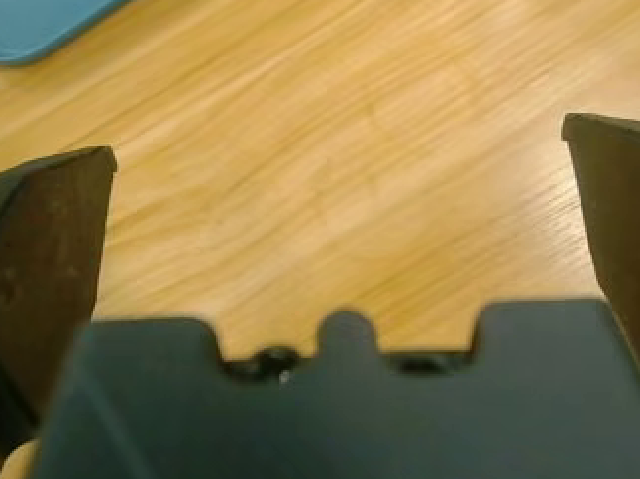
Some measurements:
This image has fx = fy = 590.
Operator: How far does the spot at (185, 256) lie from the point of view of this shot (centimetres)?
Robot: 28.3 cm
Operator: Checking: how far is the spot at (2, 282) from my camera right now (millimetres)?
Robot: 84 mm
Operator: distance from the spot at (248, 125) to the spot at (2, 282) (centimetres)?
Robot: 20.7 cm
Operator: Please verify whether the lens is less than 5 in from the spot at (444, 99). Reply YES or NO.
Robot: NO
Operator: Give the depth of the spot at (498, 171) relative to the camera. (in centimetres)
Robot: 27.1 cm
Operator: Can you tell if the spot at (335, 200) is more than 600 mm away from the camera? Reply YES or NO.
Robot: NO
